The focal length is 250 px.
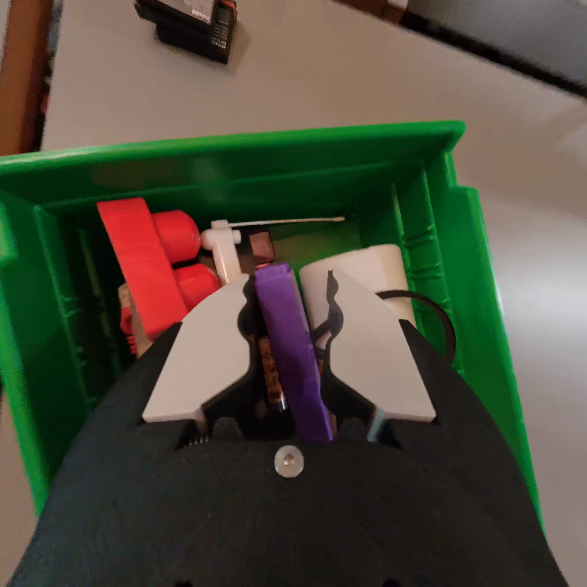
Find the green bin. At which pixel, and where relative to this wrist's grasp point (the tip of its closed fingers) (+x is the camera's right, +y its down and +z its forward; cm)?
(254, 143), offset (-1.5, -5.4, -4.1)

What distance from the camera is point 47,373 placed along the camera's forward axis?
0.094 m

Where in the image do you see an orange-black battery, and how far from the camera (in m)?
(270,365), 0.138 m

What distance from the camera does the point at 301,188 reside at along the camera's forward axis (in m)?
0.152

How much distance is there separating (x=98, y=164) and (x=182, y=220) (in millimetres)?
39

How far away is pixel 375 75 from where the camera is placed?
0.758 ft

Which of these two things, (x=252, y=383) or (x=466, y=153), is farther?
(x=466, y=153)

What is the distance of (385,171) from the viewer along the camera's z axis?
0.153m

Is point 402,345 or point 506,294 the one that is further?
point 506,294

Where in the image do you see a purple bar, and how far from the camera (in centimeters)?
(286, 333), 13.0 centimeters

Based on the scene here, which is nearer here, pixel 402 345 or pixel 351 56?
pixel 402 345

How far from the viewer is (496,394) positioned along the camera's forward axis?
0.462 ft

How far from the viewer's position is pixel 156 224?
11.9 centimetres

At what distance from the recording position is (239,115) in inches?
7.99

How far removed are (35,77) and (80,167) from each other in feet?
0.566

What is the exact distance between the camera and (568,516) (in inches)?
11.09

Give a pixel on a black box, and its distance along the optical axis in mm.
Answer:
(193, 25), 174 mm

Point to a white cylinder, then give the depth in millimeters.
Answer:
[374,263], 147 millimeters

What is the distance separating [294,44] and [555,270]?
35.9 centimetres

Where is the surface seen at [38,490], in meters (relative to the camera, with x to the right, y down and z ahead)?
(-0.087, 0.067, 0.084)

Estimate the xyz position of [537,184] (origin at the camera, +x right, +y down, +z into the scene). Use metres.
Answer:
(0.272, -0.122, 0.274)

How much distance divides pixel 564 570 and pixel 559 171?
0.453m
